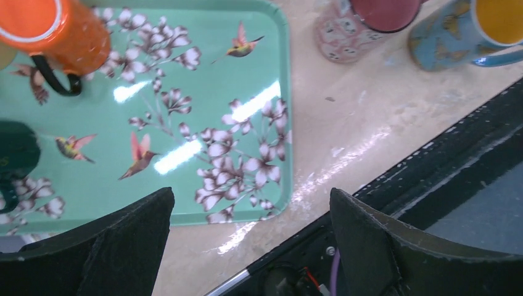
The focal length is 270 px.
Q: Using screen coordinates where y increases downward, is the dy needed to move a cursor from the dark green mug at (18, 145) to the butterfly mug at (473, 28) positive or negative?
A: negative
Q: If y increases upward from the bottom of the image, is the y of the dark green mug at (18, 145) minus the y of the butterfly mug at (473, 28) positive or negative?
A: negative
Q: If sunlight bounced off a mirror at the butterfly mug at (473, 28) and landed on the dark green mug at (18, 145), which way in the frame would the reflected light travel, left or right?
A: left
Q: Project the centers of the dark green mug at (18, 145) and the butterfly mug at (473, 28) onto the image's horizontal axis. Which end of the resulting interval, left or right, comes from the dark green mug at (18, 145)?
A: left
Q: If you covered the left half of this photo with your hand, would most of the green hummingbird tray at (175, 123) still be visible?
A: no
